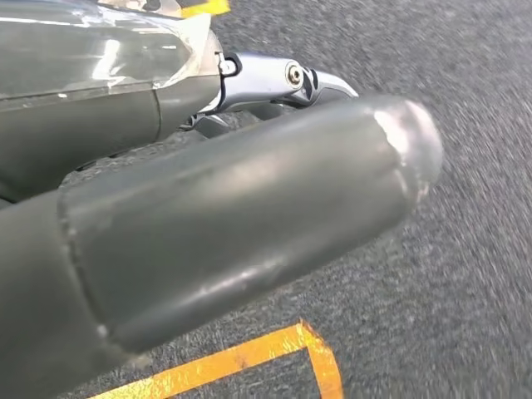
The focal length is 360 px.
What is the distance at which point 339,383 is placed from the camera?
23.07 inches

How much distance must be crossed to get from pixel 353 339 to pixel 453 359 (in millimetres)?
187

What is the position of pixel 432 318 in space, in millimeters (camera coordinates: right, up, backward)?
(303, -215, -636)

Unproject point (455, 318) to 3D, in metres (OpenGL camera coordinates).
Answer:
(0.349, -0.219, -0.639)

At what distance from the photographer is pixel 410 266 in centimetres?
66.0

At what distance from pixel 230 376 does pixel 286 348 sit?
0.332 ft

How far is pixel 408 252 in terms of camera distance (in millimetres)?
667

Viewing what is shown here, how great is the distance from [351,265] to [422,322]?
0.530 feet

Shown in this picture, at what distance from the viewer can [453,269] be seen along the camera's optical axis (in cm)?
66.7

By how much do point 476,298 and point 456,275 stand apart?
5.4cm

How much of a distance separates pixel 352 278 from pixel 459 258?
0.728 ft

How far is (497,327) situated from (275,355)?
418mm

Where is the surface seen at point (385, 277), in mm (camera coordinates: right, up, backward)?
(221, -143, -648)

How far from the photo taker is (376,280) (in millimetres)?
645

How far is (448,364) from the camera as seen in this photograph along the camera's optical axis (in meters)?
0.61

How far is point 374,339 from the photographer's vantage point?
24.18 inches

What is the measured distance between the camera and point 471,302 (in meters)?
0.65

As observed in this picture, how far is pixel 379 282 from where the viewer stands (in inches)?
25.36
